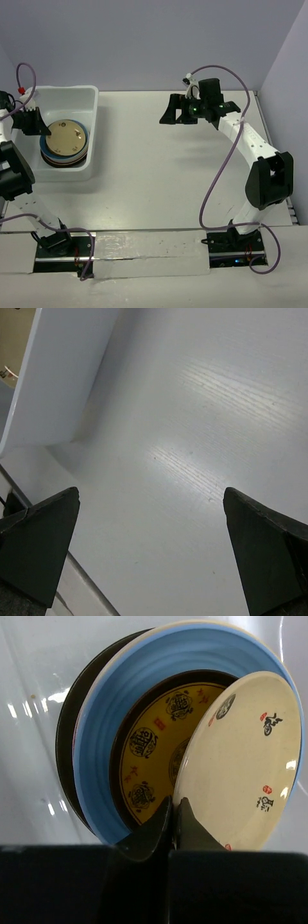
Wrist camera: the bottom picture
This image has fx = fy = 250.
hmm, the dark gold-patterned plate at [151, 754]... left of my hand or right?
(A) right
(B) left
(B) left
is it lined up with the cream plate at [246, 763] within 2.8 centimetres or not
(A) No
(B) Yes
(A) No
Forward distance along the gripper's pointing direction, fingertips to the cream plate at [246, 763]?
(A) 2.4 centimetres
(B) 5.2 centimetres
(B) 5.2 centimetres
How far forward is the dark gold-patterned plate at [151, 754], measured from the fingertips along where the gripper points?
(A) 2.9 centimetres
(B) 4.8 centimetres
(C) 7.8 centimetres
(B) 4.8 centimetres
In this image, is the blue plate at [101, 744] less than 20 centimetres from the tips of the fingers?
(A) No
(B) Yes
(B) Yes
